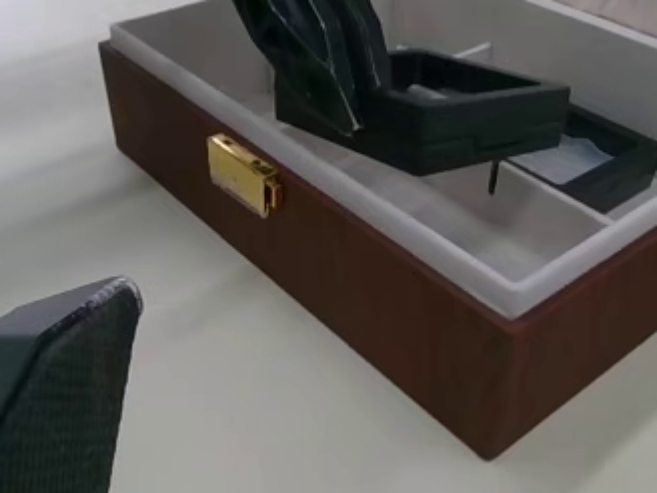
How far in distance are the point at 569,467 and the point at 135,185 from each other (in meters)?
0.209

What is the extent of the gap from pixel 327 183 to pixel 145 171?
13.3cm

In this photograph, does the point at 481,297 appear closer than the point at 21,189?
Yes

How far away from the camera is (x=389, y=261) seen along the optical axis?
0.712ft

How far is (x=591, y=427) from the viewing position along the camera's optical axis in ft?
0.748

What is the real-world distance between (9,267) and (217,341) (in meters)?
0.091

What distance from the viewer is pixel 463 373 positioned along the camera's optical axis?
0.692 feet

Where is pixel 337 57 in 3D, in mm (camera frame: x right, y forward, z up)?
(2, 221, 54)

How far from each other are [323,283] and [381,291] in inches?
1.16

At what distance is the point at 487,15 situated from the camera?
365mm

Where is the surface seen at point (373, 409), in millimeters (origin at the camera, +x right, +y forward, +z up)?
(13, 235, -49)

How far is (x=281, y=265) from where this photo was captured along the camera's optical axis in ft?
0.884

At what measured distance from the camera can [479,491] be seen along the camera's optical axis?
211 mm

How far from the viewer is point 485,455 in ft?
0.716

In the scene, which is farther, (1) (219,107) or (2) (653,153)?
(2) (653,153)

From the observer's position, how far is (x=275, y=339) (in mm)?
259

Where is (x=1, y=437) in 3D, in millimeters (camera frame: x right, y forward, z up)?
(-27, 64, -16)

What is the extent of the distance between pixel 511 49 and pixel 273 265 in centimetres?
16.6

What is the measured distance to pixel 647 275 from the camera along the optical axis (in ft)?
0.750

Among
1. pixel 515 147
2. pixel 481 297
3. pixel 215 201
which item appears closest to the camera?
pixel 481 297

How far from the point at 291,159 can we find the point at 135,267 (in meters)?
0.086

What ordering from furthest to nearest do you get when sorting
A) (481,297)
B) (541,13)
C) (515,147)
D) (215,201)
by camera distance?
(541,13) > (215,201) > (515,147) > (481,297)
